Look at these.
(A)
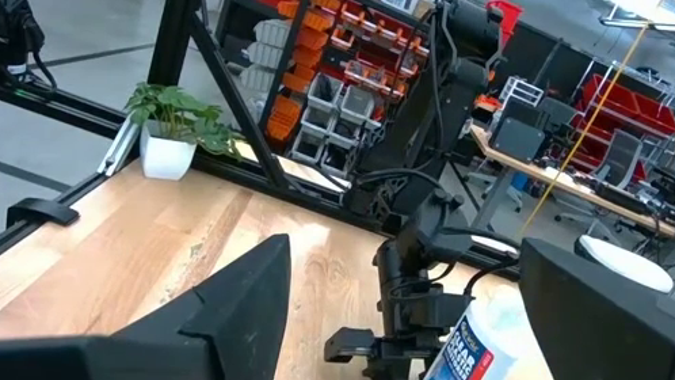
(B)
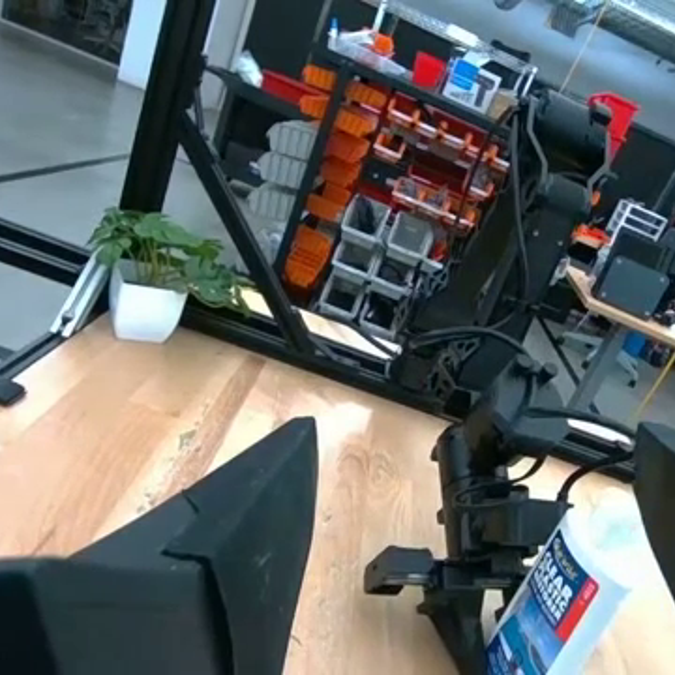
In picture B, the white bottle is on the right.
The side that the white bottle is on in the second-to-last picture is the right.
